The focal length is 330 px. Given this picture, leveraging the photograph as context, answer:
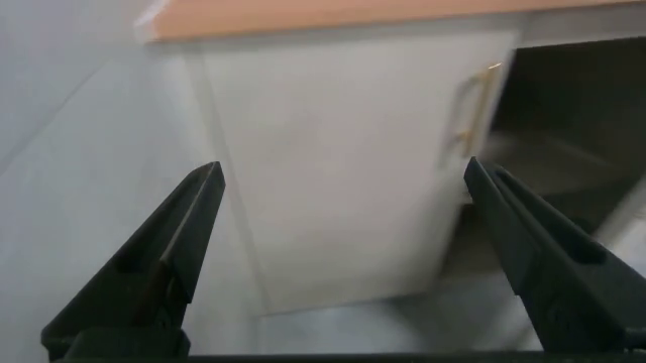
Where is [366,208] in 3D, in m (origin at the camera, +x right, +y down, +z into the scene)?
(0.073, 0.039, 0.561)

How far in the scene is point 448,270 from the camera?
2.595 feet

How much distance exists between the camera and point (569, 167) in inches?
24.35

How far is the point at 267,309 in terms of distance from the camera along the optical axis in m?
0.753

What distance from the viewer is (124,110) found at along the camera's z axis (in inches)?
9.34

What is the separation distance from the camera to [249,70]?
1.142ft

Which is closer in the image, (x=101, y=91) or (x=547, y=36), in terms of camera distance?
(x=101, y=91)

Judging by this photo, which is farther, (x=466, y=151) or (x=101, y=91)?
(x=466, y=151)

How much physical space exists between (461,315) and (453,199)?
441 millimetres

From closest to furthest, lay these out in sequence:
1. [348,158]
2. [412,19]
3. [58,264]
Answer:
[58,264] < [412,19] < [348,158]

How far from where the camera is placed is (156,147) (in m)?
0.288

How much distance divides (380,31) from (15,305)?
0.356m

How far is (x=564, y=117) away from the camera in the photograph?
519 millimetres

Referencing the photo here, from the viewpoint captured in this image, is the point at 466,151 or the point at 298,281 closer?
the point at 466,151

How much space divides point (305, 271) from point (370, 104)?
39.2 cm

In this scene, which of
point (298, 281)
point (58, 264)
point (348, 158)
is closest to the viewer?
point (58, 264)

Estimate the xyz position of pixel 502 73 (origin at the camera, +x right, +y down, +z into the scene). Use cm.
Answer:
(22.8, -14.4, 42.0)

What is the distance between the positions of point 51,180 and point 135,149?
9.0 centimetres

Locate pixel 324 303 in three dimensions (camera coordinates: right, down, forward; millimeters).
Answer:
(1, 278, 777)

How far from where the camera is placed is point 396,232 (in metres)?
0.636

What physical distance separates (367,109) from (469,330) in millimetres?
715

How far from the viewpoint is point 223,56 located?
334 millimetres

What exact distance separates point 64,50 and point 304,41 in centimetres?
21.7
